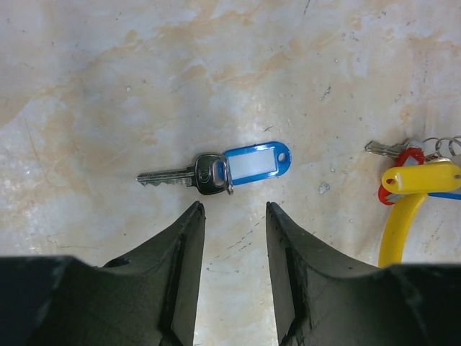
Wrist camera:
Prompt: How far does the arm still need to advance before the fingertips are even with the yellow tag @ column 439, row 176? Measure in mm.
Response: Around 36 millimeters

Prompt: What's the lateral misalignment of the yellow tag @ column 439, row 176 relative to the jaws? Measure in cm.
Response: 13.4 centimeters right

